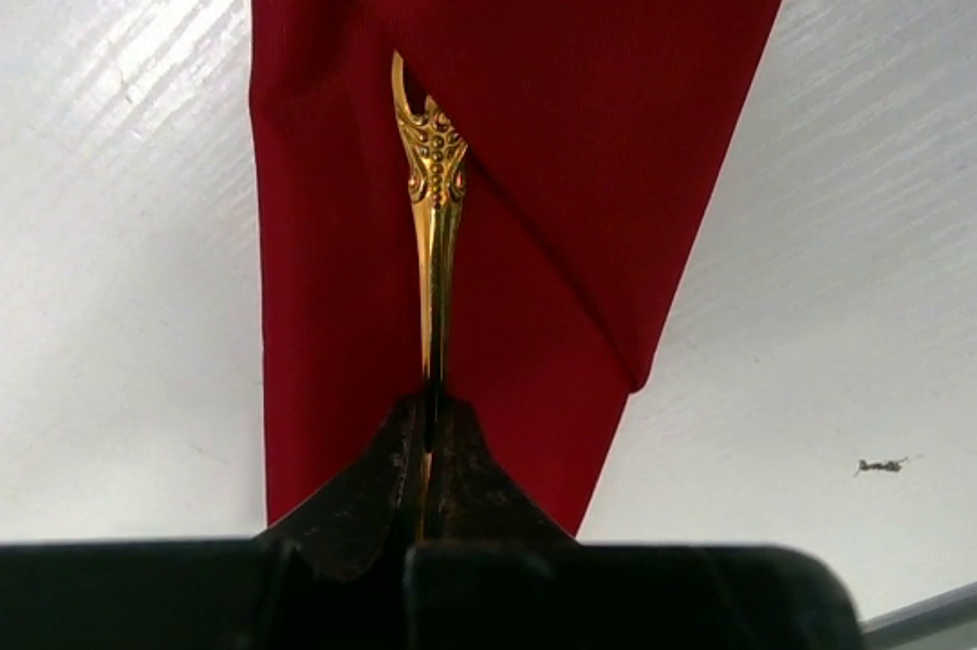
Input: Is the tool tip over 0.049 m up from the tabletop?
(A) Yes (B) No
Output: (B) No
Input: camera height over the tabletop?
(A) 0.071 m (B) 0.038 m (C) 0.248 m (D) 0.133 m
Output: (D) 0.133 m
